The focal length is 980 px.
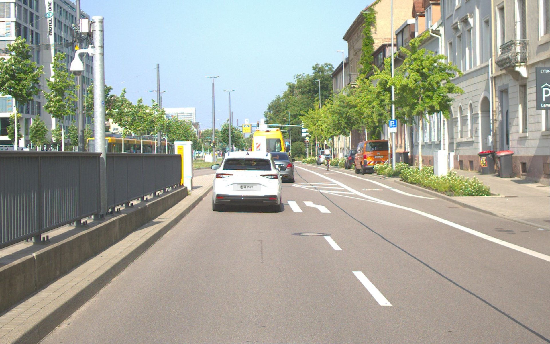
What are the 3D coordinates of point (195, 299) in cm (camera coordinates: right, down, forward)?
(-83, 138, 1045)

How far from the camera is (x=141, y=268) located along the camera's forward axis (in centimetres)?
1322

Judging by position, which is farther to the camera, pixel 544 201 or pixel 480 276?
pixel 544 201

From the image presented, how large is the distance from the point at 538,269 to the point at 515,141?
31.7 m

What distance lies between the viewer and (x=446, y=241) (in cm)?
1843

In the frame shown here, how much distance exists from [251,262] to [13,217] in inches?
212

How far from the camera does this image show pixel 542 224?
23008mm

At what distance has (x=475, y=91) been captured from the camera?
51837mm

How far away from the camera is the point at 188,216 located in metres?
22.5

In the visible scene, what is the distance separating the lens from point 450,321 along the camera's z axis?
30.6ft

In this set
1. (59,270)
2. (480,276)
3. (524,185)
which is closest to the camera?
(59,270)

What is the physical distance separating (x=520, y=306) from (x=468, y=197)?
2232 centimetres

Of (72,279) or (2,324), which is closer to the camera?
(2,324)

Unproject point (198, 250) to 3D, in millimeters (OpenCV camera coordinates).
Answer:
(-1191, 1310, 15718)

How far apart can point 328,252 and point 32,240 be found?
6.77m

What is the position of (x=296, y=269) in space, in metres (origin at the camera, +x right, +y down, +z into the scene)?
(0.33, 1.36, 13.40)

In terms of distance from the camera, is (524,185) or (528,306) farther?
(524,185)

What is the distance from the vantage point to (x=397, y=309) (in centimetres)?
1004

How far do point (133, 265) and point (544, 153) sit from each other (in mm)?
28811

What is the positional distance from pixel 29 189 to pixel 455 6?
50.5 metres

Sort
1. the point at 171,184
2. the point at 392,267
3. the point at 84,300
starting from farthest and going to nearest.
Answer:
the point at 171,184 > the point at 392,267 > the point at 84,300

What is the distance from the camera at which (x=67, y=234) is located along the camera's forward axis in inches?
489

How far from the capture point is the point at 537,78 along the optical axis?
39.6 metres
